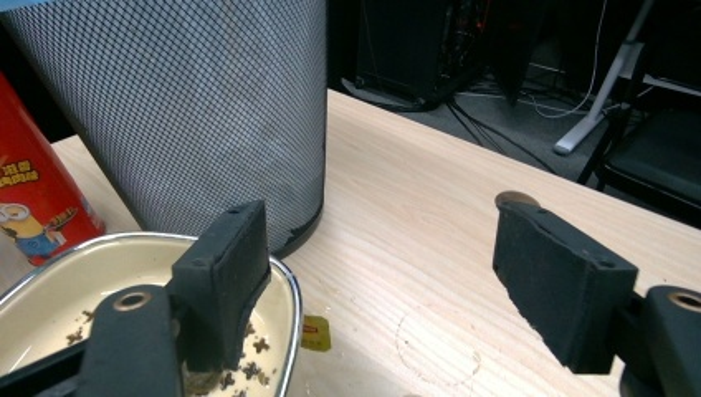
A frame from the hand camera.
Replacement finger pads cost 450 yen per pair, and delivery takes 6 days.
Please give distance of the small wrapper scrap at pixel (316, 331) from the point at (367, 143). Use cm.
~33.4 centimeters
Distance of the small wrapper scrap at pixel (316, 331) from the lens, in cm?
~20.6 centimeters
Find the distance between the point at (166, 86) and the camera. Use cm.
~21.7 centimeters
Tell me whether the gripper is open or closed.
The gripper is open.
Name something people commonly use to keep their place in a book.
A bookmark
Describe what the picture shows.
A robot gripper reaches over a light wooden table with a cream dish, a red can and a dark mesh bin on it, with a chair and cables in the background.
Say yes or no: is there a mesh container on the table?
Yes, there is a mesh container on the table.
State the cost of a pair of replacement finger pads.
A pair of replacement finger pads costs 450 yen.
